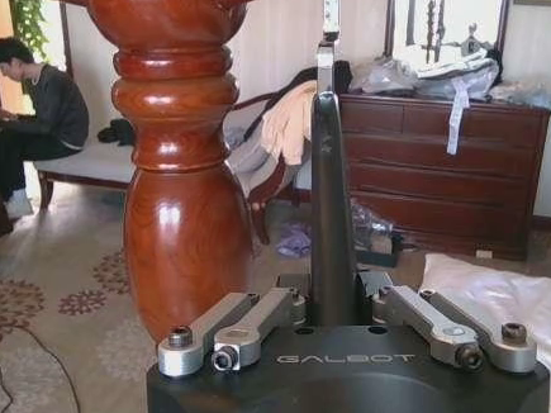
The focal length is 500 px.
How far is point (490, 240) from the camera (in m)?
2.917
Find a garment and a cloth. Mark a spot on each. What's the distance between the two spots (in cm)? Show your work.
Garment: pixel (13, 146), depth ≈ 302.2 cm
Cloth: pixel (61, 108), depth ≈ 312.9 cm
Offset across the image ≈ 34.5 cm
Depth offset = 312.9 - 302.2 = 10.7 cm
Distance = sqrt(offset across the image^2 + depth offset^2) = sqrt(34.5^2 + 10.7^2) = 36.1 cm
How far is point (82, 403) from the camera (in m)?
1.763
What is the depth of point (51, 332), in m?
2.137
